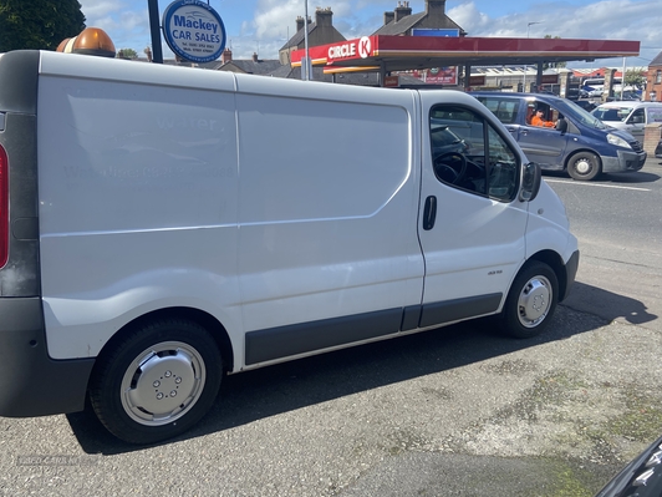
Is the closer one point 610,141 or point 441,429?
point 441,429

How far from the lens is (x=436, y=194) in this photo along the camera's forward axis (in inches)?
159

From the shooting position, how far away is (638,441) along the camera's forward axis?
11.4 feet

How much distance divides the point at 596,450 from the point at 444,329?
74.9 inches

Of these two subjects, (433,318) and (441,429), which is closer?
(441,429)

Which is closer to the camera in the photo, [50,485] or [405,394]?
[50,485]

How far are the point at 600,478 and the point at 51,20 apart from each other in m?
14.3

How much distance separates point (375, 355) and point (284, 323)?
121 cm

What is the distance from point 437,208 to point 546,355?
156 cm

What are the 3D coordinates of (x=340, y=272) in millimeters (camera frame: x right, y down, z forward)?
(58, 147, 3736)

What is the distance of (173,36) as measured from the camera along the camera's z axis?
8.45m

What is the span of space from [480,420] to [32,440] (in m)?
2.58

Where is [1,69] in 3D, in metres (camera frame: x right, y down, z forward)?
(-1.48, -0.80, 2.66)

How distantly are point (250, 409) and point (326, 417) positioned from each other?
48 centimetres

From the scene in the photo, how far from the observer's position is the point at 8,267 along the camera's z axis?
2717 mm

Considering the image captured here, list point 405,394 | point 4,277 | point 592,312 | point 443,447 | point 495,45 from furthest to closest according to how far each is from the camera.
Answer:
point 495,45 > point 592,312 > point 405,394 > point 443,447 > point 4,277

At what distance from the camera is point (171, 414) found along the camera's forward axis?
3.33 metres

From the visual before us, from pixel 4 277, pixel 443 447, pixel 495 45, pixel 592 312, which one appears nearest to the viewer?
pixel 4 277

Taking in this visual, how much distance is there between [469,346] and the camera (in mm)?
4788

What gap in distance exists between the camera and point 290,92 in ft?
11.1

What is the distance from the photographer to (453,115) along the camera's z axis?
13.9 ft

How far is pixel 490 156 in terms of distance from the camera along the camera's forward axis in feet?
14.5

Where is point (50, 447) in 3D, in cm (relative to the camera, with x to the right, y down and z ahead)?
(-152, 108, 323)
